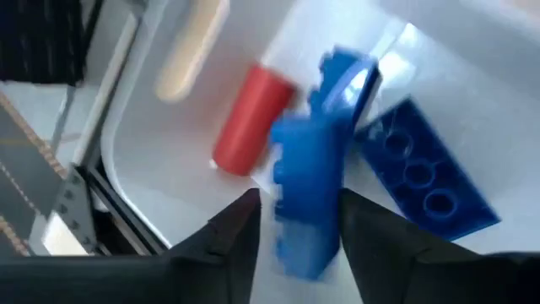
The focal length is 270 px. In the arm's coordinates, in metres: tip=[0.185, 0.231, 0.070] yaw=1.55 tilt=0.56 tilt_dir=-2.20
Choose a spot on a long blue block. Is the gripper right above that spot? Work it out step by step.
Long blue block: at (312, 203)
Spot straight below the gripper: (297, 202)
Offset right in the image ≈ 0.006 m
Offset up in the image ≈ -0.001 m
Image right, in the arm's axes = (cos(yaw), sin(yaw)) = (cos(1.55), sin(1.55)) = (0.021, 1.000)
Image up, in the arm's axes = (-sin(yaw), cos(yaw)) = (-1.000, 0.021)
Move = offset right * image right + offset up * image up = 0.006 * (0.021, 1.000) + (-0.001) * (-1.000, 0.021) = (0.001, 0.006) m
Target = tip + move = (0.185, 0.231) + (0.001, 0.006) = (0.186, 0.237) m
Distance to move = sqrt(0.001^2 + 0.006^2) = 0.006 m
Lined up (within 0.02 m)? 0.006 < 0.02, so yes
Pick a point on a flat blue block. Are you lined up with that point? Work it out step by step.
Flat blue block: at (422, 170)
Spot straight below the gripper: (297, 202)
Offset right in the image ≈ 0.044 m
Offset up in the image ≈ 0.011 m
Image right, in the arm's axes = (cos(yaw), sin(yaw)) = (cos(1.55), sin(1.55)) = (0.021, 1.000)
Image up, in the arm's axes = (-sin(yaw), cos(yaw)) = (-1.000, 0.021)
Move = offset right * image right + offset up * image up = 0.044 * (0.021, 1.000) + 0.011 * (-1.000, 0.021) = (-0.010, 0.044) m
Target = tip + move = (0.185, 0.231) + (-0.010, 0.044) = (0.175, 0.275) m
Distance to move = sqrt((-0.010)^2 + 0.044^2) = 0.045 m
Lined up (within 0.02 m)? 0.045 >= 0.02, so no
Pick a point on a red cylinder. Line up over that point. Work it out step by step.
Red cylinder: at (249, 130)
Spot straight below the gripper: (297, 202)
Offset right in the image ≈ -0.038 m
Offset up in the image ≈ 0.030 m
Image right, in the arm's axes = (cos(yaw), sin(yaw)) = (cos(1.55), sin(1.55)) = (0.021, 1.000)
Image up, in the arm's axes = (-sin(yaw), cos(yaw)) = (-1.000, 0.021)
Move = offset right * image right + offset up * image up = -0.038 * (0.021, 1.000) + 0.030 * (-1.000, 0.021) = (-0.031, -0.037) m
Target = tip + move = (0.185, 0.231) + (-0.031, -0.037) = (0.154, 0.194) m
Distance to move = sqrt((-0.031)^2 + (-0.037)^2) = 0.048 m
Lined up before the move (within 0.02 m)? 0.048 >= 0.02, so no
